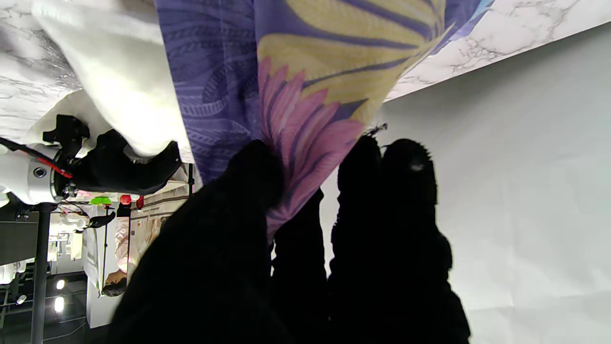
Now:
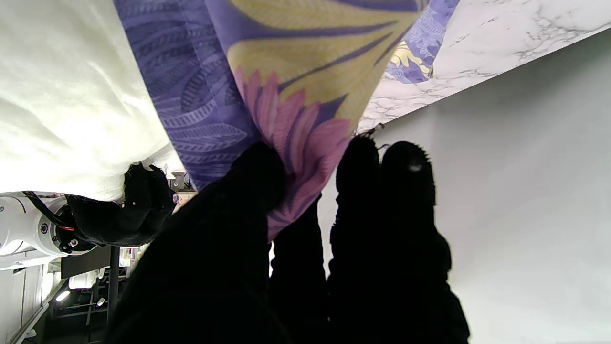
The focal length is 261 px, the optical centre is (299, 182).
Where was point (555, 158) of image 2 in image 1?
[474, 158]
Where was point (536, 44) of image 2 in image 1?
[466, 60]
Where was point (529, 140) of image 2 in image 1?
[456, 141]
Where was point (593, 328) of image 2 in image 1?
[495, 297]
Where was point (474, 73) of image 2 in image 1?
[416, 80]
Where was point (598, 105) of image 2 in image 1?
[508, 115]
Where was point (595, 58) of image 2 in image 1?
[508, 76]
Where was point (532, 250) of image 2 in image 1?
[454, 234]
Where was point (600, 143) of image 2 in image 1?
[507, 147]
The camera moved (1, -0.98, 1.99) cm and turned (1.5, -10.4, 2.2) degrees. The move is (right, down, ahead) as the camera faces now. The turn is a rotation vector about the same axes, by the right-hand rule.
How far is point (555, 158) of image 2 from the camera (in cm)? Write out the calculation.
In image 1: (474, 158)
Lens distortion: small
Without the rotation = (474, 158) rotated by (-1.5, 10.4, -2.2) degrees = (551, 153)
Parallax in y = 153 - 158 = -5 px, too small to triangulate
Depth ≈ 36.8 cm
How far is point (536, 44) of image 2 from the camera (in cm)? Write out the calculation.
In image 1: (466, 60)
Lens distortion: small
Without the rotation = (466, 60) rotated by (-1.5, 10.4, -2.2) degrees = (534, 43)
Parallax in x = 534 - 536 = -2 px, too small to triangulate
Depth ≈ 33.5 cm
